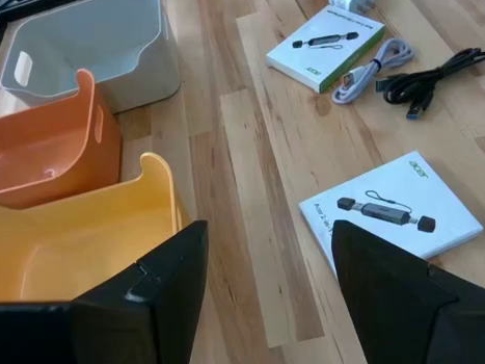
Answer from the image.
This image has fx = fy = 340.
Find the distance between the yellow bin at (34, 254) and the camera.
33.6 centimetres
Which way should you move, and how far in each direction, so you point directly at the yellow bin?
22.4 centimetres left; 13.0 centimetres down
